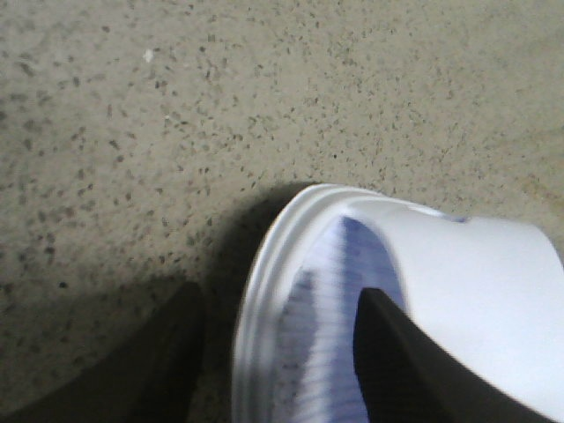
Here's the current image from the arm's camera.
Operator: Which one is more distant from the lens: point (330, 166) or point (354, 382)?
Robot: Point (330, 166).
Operator: Checking: how far is point (332, 379) from my camera right now?
Robot: 5.0 inches.
Operator: Give the depth of point (231, 87) relative to the camera.
Robot: 6.1 inches.
Operator: Distance of point (412, 39) from camera < 7.4 inches? (Y/N)
Robot: N.
